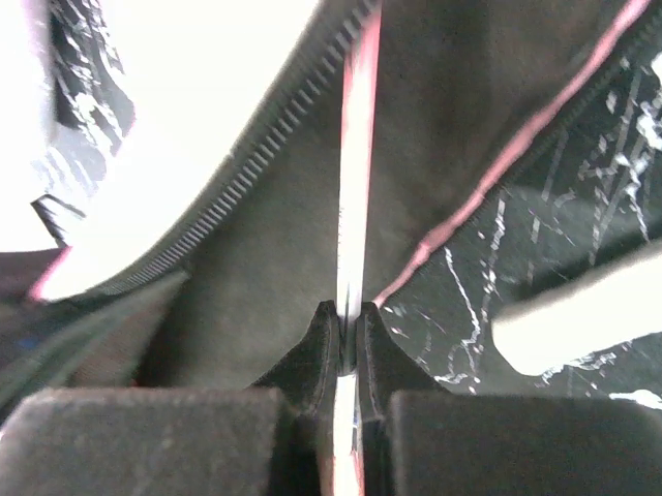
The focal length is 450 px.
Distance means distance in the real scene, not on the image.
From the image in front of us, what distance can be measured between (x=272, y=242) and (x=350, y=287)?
0.152 metres

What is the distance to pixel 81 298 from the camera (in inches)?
4.79

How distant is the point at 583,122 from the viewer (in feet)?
0.463

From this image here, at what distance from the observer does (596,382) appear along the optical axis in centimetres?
19.7

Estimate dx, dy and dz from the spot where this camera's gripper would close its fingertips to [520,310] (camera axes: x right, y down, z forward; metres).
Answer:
(0.071, 0.004, 0.030)

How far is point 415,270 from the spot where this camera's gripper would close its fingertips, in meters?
0.093

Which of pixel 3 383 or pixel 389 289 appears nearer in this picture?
pixel 3 383

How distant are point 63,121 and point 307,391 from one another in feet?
1.472

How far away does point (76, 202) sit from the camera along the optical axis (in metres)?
0.544

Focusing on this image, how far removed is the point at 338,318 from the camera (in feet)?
0.406

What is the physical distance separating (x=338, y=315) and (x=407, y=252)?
11.0cm

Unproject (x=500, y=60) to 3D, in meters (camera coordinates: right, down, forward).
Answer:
(0.057, -0.063, 0.147)

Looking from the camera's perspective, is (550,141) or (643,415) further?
(550,141)

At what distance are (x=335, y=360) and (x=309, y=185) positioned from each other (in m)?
0.152

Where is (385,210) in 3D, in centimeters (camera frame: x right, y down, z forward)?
(2.7, -1.9, 22.1)

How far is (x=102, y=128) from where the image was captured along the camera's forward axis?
0.379m

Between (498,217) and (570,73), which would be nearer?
(570,73)

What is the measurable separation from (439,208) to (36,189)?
639 mm

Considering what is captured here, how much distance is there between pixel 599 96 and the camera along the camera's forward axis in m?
0.134

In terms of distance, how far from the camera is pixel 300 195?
9.52 inches

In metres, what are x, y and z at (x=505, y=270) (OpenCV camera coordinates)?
(0.078, 0.010, 0.195)

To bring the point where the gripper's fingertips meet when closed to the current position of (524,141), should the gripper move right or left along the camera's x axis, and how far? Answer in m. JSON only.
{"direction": "right", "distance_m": 0.063}

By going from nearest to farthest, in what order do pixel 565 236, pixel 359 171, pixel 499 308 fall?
1. pixel 359 171
2. pixel 565 236
3. pixel 499 308

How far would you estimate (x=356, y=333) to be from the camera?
11.4 centimetres

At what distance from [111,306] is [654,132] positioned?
169mm

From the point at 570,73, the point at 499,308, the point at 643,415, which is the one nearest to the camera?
the point at 643,415

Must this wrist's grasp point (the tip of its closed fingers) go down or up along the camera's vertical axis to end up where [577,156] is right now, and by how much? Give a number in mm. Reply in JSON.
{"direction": "up", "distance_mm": 53}
